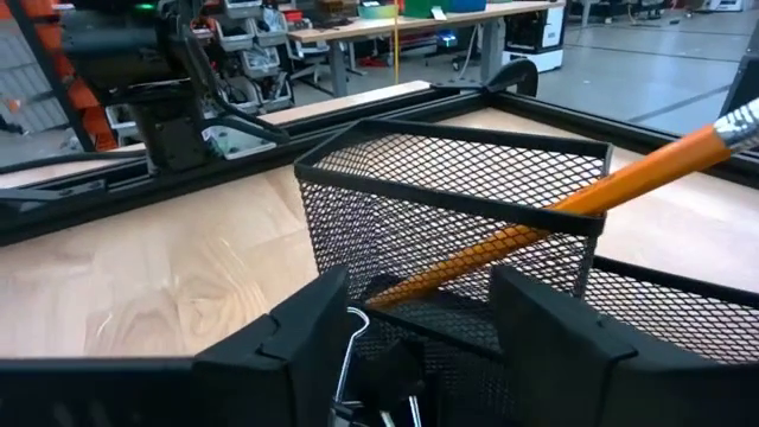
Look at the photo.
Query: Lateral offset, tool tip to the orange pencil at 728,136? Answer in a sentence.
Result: The arm's lateral step to align the jaws with the orange pencil at 728,136 is 2.2 inches to the right.
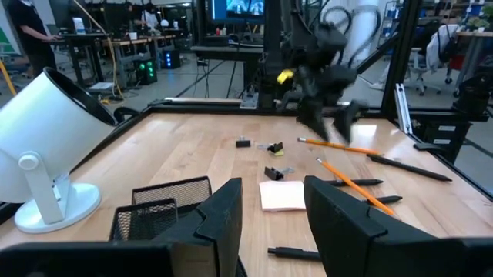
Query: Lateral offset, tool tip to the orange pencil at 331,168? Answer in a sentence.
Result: The arm's lateral step to align the jaws with the orange pencil at 331,168 is 5.8 inches to the right.
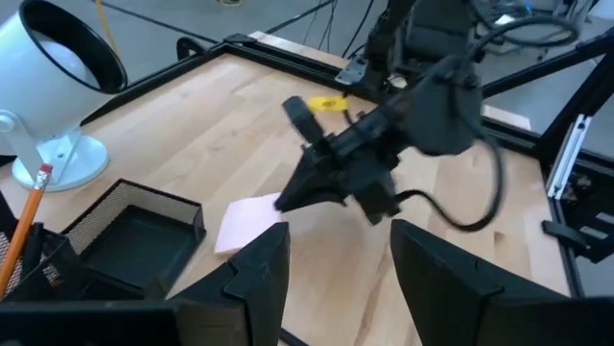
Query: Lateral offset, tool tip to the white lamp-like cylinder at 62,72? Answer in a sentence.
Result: The arm's lateral step to align the jaws with the white lamp-like cylinder at 62,72 is 9.6 inches to the left.
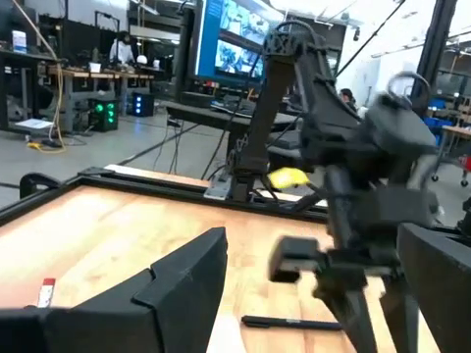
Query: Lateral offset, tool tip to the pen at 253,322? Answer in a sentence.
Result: The arm's lateral step to align the jaws with the pen at 253,322 is 1.8 inches to the left.
